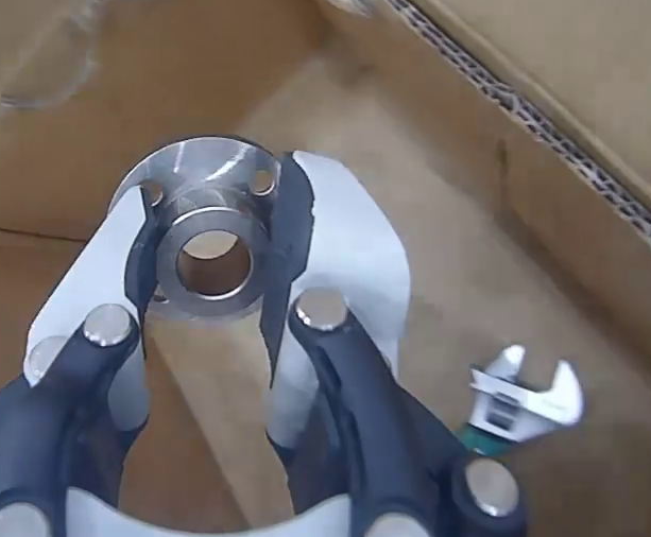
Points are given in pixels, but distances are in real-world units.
Straight-line distance, the spot at (x=636, y=266) to the spot at (x=349, y=45): 205 mm.
Measured from the camera, the closer of the adjustable wrench at (x=519, y=400) and the spot at (x=533, y=120) is the spot at (x=533, y=120).
The adjustable wrench at (x=519, y=400) lies at a distance from the spot at (x=3, y=229) of about 282 mm.
The estimated depth of the spot at (x=502, y=420) from the camera is 257 mm.
Between the spot at (x=425, y=21) and the spot at (x=312, y=85), the one more in the foreground is the spot at (x=425, y=21).
The range from the camera to the spot at (x=349, y=45) is 290 mm.
